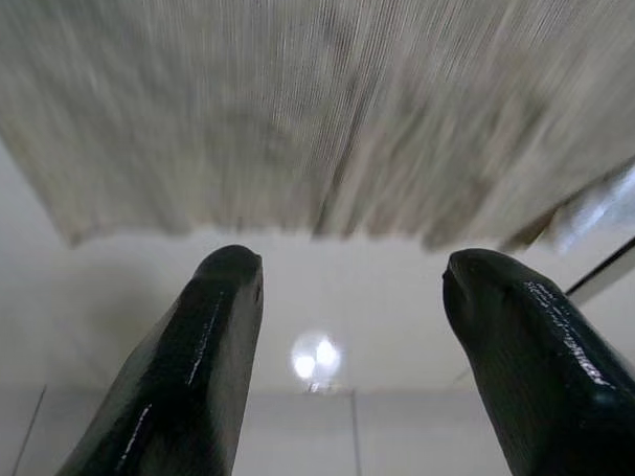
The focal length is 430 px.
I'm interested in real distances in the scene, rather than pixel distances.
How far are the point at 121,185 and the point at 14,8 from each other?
124 millimetres

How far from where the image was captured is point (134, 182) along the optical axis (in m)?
0.29

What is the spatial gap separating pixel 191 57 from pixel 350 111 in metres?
0.09

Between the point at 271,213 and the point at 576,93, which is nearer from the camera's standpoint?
the point at 576,93

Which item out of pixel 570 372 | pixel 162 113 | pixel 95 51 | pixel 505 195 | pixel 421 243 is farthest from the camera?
pixel 421 243

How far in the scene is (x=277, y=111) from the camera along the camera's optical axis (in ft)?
0.78

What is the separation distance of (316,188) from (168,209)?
113 mm

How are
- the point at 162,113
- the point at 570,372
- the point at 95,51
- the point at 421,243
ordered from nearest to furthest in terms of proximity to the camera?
1. the point at 570,372
2. the point at 95,51
3. the point at 162,113
4. the point at 421,243

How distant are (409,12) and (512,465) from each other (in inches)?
7.16

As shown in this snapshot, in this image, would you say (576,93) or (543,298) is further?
(576,93)

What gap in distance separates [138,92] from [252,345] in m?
0.19

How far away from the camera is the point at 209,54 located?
0.21 m

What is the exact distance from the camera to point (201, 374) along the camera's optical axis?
59 millimetres

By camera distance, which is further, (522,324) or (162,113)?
(162,113)

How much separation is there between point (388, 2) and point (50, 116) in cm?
19.5

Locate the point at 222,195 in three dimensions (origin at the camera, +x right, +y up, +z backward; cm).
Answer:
(-6.9, 3.1, -30.6)

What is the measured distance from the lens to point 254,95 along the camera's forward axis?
227 millimetres

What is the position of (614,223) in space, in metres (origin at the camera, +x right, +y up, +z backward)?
(0.274, 0.014, -0.388)

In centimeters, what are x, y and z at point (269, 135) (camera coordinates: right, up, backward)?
(-2.9, 6.2, -25.3)

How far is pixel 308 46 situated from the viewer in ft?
0.66

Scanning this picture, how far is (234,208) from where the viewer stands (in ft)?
1.06

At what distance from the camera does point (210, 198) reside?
308mm

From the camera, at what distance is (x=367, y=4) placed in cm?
18.5
